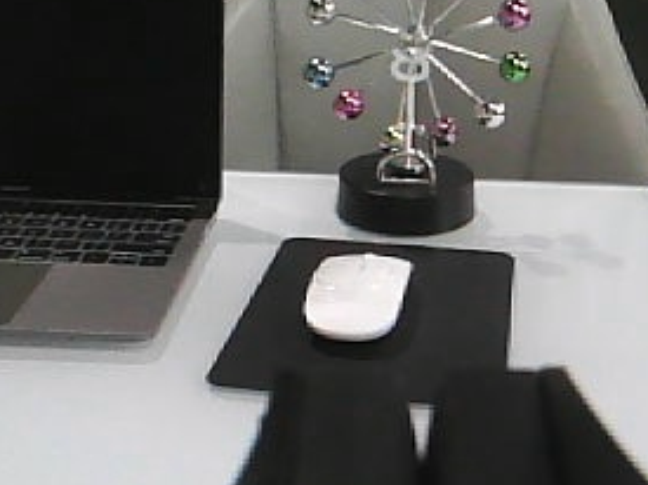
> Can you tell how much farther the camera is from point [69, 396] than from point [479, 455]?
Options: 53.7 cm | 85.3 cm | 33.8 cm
53.7 cm
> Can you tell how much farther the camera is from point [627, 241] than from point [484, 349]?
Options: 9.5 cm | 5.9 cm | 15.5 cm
15.5 cm
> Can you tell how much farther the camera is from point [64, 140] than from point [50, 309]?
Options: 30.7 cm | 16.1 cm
16.1 cm
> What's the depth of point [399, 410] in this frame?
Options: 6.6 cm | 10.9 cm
10.9 cm
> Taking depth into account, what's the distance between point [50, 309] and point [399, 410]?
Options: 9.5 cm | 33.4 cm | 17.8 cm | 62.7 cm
62.7 cm
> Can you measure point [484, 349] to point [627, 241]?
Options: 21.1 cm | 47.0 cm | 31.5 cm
21.1 cm
